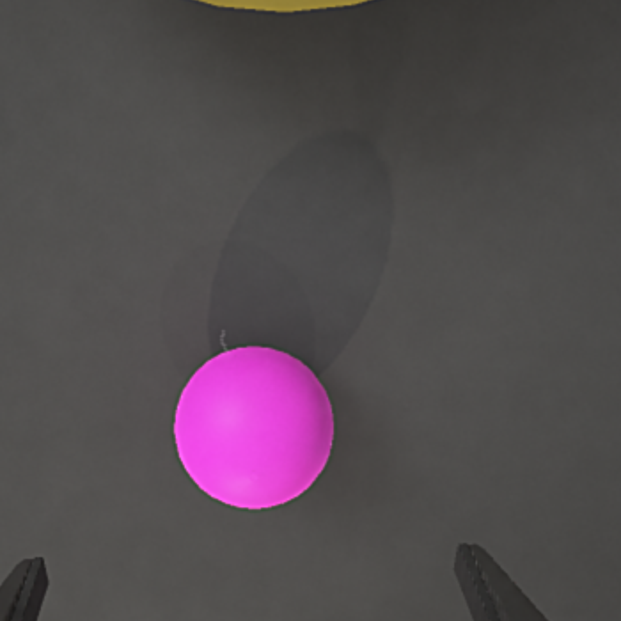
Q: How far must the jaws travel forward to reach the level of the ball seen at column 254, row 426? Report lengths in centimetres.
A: 3.4 centimetres
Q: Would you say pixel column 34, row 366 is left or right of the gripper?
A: Left
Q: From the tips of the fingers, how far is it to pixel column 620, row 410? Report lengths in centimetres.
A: 12.7 centimetres
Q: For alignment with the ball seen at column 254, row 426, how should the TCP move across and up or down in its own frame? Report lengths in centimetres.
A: Right by 0.1 centimetres, then up by 0.3 centimetres
